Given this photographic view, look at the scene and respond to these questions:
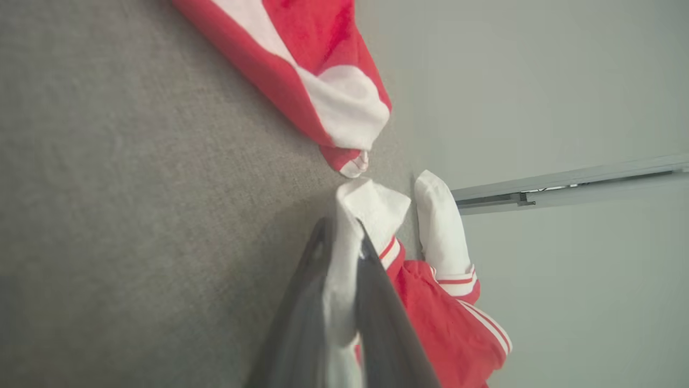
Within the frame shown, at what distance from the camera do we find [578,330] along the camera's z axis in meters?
0.64

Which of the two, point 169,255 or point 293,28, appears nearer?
point 169,255

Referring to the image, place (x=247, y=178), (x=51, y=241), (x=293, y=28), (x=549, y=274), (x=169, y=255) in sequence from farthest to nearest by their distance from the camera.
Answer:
1. (x=549, y=274)
2. (x=293, y=28)
3. (x=247, y=178)
4. (x=169, y=255)
5. (x=51, y=241)

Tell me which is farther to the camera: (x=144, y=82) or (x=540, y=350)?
(x=540, y=350)

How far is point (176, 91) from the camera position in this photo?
0.10m

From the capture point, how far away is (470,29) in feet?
1.74

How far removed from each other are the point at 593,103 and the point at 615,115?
0.04 meters

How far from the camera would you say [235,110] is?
11.9 cm

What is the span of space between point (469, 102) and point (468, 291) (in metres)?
0.47

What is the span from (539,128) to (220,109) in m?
0.63

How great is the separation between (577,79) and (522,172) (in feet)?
0.65

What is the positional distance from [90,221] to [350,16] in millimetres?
177

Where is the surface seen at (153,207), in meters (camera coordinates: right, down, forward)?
(-0.066, 0.001, 0.089)

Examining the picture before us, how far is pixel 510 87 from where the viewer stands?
535 millimetres

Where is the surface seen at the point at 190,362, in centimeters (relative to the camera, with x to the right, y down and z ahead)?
(-5.5, 5.6, 9.1)

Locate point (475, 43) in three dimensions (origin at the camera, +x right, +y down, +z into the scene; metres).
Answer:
(0.269, -0.334, 0.537)

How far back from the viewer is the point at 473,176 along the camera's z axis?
2.077 feet

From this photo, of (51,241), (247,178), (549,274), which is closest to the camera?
(51,241)

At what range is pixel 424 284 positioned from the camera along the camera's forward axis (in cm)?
20.7

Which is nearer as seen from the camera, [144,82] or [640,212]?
[144,82]

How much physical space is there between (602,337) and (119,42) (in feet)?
3.17

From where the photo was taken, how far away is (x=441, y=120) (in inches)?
24.43

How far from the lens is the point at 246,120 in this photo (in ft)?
0.40
